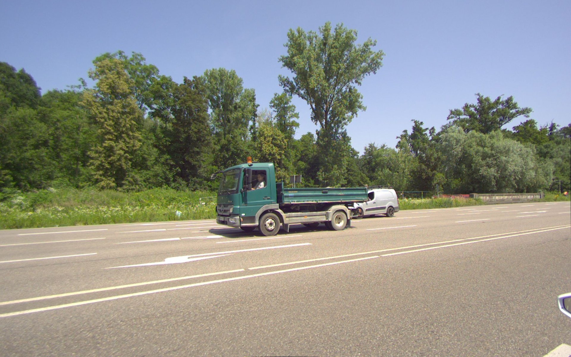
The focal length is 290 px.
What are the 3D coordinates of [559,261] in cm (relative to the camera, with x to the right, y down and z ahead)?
(536, 152, 578)

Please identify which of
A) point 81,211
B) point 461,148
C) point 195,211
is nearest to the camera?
point 81,211

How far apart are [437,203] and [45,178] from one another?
39477 millimetres

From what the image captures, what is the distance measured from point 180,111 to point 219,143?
50.2 feet

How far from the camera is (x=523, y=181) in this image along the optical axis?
56.6 meters

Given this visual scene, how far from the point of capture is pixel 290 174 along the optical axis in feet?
34.9

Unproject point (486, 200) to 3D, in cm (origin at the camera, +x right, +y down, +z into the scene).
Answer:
(2552, 239, 3760)

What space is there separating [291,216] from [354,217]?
3.08 meters

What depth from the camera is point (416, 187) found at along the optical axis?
4534cm

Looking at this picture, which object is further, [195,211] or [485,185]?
[485,185]

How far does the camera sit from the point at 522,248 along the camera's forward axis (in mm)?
6809

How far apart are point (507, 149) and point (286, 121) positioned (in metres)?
38.6

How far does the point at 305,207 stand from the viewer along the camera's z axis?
11.7 meters

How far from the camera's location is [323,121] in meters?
62.8

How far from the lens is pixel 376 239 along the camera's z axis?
8.44 m

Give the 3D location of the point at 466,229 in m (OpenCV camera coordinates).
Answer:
(6.30, 1.66, 10.30)

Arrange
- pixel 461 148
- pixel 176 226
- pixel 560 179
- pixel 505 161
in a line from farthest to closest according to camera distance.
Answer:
1. pixel 560 179
2. pixel 461 148
3. pixel 505 161
4. pixel 176 226

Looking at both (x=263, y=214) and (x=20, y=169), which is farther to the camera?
(x=20, y=169)

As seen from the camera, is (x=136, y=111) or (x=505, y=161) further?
(x=505, y=161)

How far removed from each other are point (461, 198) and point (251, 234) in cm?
3347

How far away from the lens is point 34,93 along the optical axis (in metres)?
52.4

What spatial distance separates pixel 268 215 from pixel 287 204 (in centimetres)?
79

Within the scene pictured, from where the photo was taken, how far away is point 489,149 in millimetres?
52069
